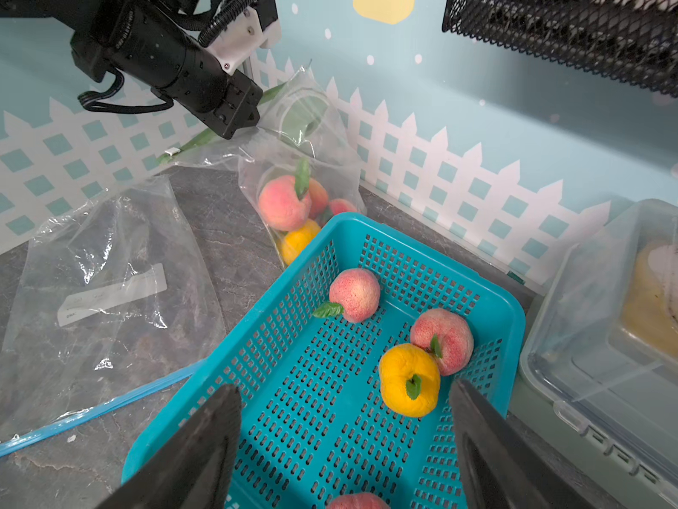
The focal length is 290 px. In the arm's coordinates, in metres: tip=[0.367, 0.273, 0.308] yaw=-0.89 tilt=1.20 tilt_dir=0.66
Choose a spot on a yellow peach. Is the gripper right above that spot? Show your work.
Yellow peach: at (410, 381)
Going straight down, the gripper lands at: (328, 489)
Gap right in the picture: about 0.088 m
Gap up in the picture: about 0.087 m
Picture right, in the arm's axes = (cos(yaw), sin(yaw)) = (cos(-0.89), sin(-0.89)) = (0.629, -0.777)
Picture up, in the arm's axes = (-sin(yaw), cos(yaw)) = (0.777, 0.629)
Move = gap right * picture right + gap up * picture up = 0.088 * (0.629, -0.777) + 0.087 * (0.777, 0.629) = (0.123, -0.014) m
Goal = tip + move = (0.367, 0.273) + (0.123, -0.014) = (0.490, 0.259) m
Length of the move = sqrt(0.123^2 + (-0.014)^2) = 0.124 m
Lined up (within 0.02 m)? 0.124 >= 0.02, so no
